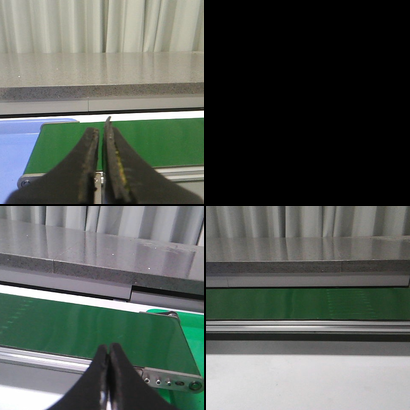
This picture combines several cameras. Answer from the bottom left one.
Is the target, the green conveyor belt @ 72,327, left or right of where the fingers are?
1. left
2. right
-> 1
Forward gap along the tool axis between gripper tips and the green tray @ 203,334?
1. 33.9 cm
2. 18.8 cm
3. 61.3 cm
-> 1
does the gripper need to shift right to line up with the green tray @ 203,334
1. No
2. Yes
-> 2
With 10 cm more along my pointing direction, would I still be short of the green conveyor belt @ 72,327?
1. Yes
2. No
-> 1
